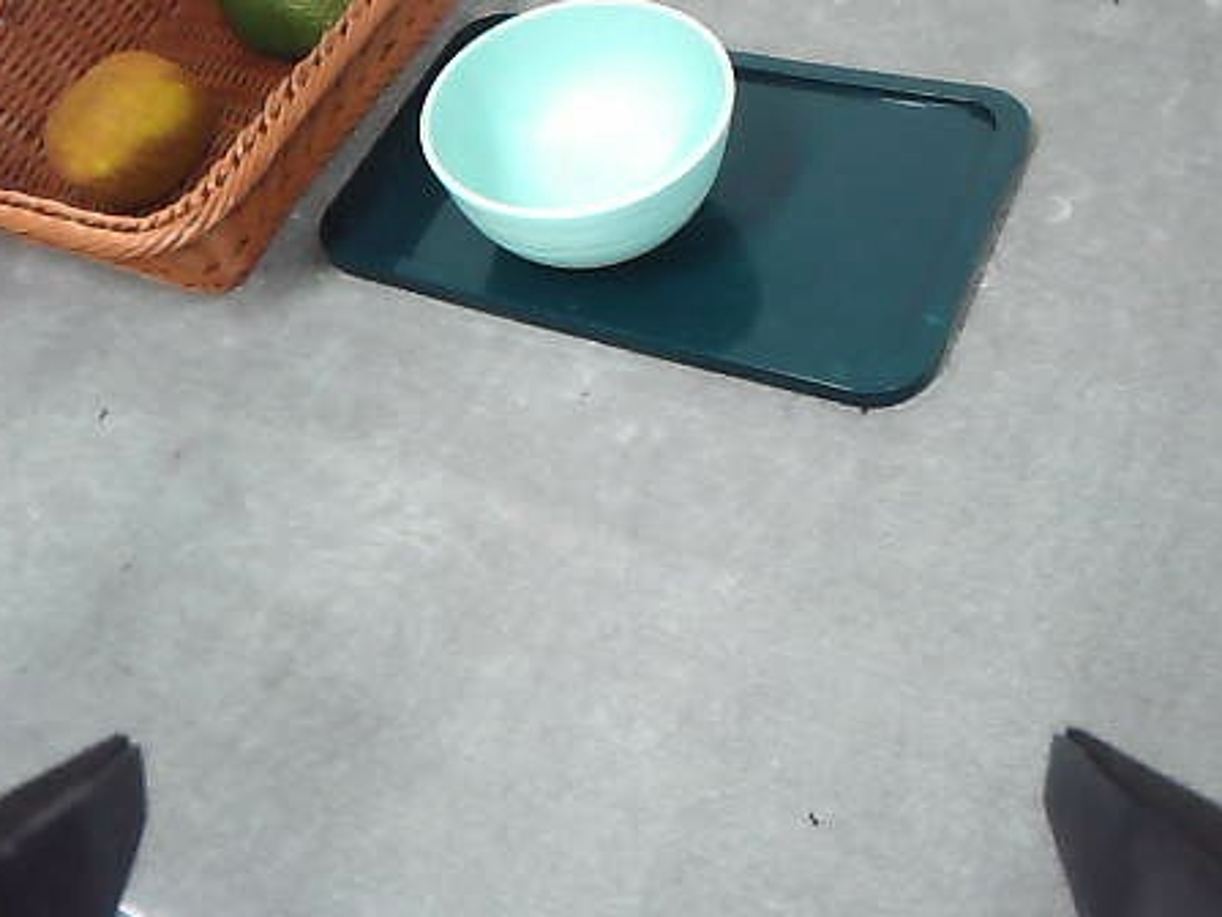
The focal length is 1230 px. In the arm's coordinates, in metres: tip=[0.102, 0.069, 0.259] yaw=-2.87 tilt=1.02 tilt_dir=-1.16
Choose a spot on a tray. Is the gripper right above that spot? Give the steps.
Tray: at (871, 206)
Spot straight below the gripper: below the picture
Error right in the picture ≈ 0.059 m
Error up in the picture ≈ 0.327 m
Picture right, in the arm's axes = (cos(yaw), sin(yaw)) = (cos(-2.87), sin(-2.87)) = (-0.963, -0.268)
Picture up, in the arm's axes = (-sin(yaw), cos(yaw)) = (0.268, -0.963)
Move = error right × picture right + error up × picture up = 0.059 × (-0.963, -0.268) + 0.327 × (0.268, -0.963) = (0.031, -0.331) m
Target = tip + move = (0.102, 0.069) + (0.031, -0.331) = (0.133, -0.262) m
Distance to move = √(0.031² + (-0.331)²) = 0.332 m
Lined up (within 0.02 m)? 0.332 ≥ 0.02, so no
